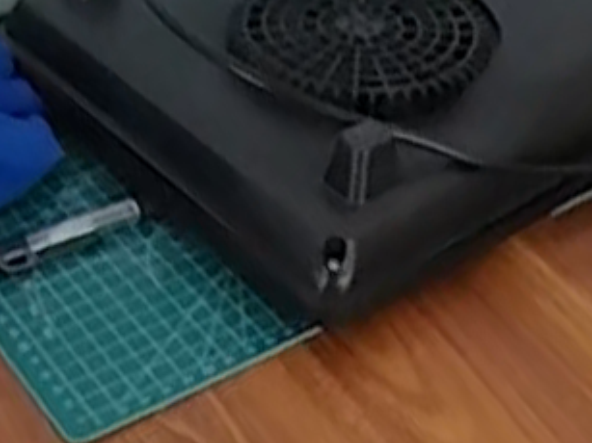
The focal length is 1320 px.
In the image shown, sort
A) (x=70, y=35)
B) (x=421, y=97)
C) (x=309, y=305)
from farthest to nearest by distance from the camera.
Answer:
(x=70, y=35) → (x=421, y=97) → (x=309, y=305)

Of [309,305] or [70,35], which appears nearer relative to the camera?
[309,305]

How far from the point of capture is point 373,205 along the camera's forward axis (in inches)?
21.64

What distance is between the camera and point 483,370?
0.540 metres

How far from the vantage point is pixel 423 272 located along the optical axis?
0.572 meters

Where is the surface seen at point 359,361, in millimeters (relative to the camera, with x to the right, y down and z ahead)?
(26, 57, 538)

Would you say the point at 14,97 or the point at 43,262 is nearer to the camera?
the point at 43,262

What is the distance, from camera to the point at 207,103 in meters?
0.617

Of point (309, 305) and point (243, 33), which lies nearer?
point (309, 305)

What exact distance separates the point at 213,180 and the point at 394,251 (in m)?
0.095

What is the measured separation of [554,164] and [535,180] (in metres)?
0.013

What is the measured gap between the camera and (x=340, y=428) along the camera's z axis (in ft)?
1.678

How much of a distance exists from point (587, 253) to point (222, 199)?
0.545 feet

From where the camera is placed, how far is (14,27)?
68.1 centimetres

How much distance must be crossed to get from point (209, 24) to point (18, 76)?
10.1cm

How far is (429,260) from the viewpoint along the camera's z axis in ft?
1.884

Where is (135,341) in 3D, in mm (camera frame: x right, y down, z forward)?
(-67, 50, 548)

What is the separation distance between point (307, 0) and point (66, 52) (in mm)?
125

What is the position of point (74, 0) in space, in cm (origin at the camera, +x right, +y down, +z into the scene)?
(-11.2, -11.2, 66.1)

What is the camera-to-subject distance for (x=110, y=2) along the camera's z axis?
65.9cm

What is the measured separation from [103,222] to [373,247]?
128 millimetres

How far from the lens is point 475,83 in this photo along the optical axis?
60.5cm

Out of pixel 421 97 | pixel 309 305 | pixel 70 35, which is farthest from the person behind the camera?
pixel 70 35
